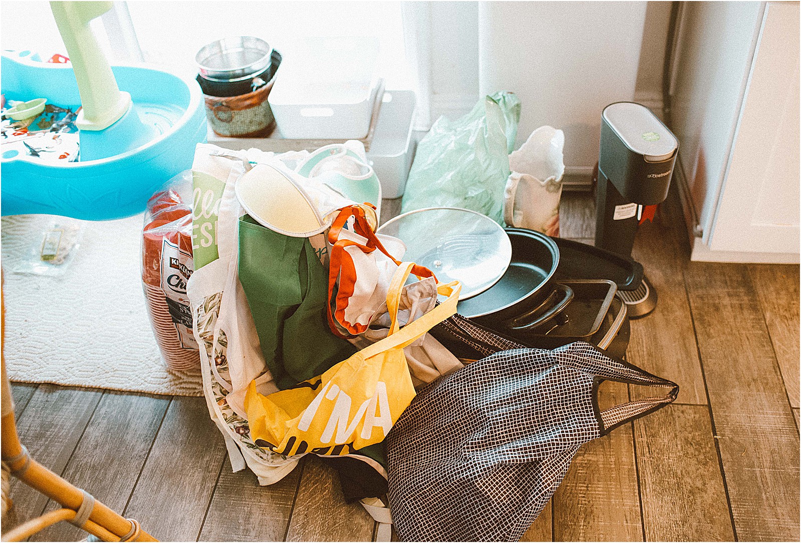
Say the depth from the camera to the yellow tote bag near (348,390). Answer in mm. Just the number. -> 1409
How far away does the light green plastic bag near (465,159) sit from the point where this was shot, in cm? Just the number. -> 190.0
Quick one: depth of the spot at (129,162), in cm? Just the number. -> 155.8
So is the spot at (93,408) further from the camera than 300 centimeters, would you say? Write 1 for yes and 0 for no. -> 0
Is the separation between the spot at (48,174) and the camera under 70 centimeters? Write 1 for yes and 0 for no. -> 0
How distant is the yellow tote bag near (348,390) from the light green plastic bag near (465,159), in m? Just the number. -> 0.696
